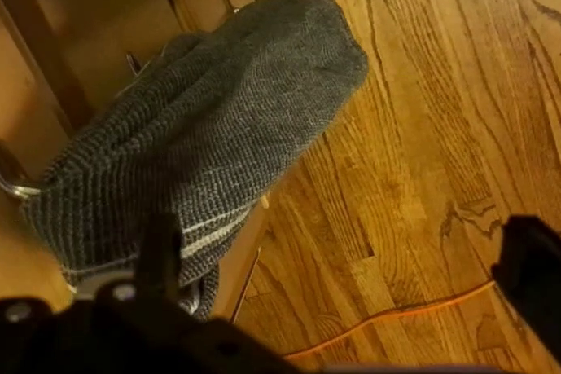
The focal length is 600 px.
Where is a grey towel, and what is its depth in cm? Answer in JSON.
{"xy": [203, 131], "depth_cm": 33.3}
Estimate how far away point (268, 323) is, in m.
1.254
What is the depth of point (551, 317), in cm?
13.6
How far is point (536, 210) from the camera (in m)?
1.017
